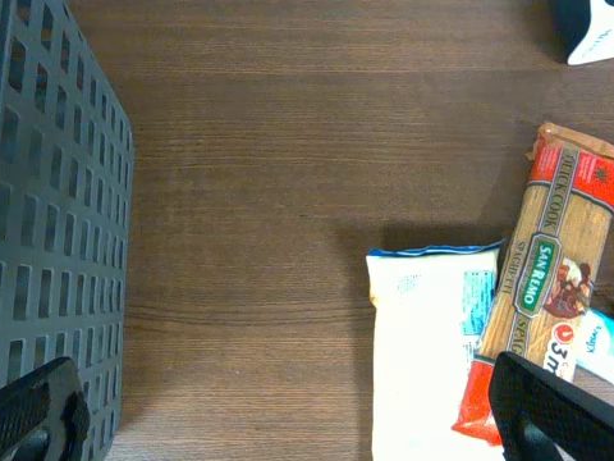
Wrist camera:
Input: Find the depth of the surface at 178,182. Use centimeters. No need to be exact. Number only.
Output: 43
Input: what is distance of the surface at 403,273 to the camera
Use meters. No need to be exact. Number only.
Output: 0.39
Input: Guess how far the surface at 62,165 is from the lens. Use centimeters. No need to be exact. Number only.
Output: 23
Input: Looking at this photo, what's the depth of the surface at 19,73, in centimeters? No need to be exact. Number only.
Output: 18
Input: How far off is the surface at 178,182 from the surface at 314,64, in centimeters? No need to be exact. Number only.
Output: 20
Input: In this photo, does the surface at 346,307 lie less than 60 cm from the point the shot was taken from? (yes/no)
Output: Yes.
